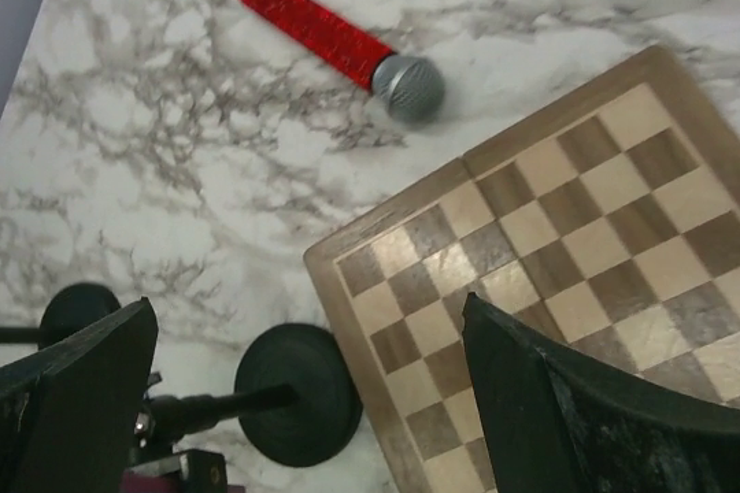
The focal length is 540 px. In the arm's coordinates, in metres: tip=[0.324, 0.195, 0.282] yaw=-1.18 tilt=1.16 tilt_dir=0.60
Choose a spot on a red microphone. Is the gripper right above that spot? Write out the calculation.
Red microphone: at (410, 85)
Going straight down, the gripper lands at: (484, 347)
Gap right in the image: about -0.028 m
Gap up in the image: about 0.185 m
Image right, in the arm's axes = (cos(yaw), sin(yaw)) = (cos(-1.18), sin(-1.18)) = (0.381, -0.925)
Image up, in the arm's axes = (-sin(yaw), cos(yaw)) = (0.925, 0.381)
Move = gap right * image right + gap up * image up = -0.028 * (0.381, -0.925) + 0.185 * (0.925, 0.381) = (0.160, 0.096) m
New position = tip + move = (0.324, 0.195) + (0.160, 0.096) = (0.484, 0.291) m
Distance to move = sqrt(0.160^2 + 0.096^2) = 0.187 m
Lined up (within 0.02 m)? 0.187 >= 0.02, so no
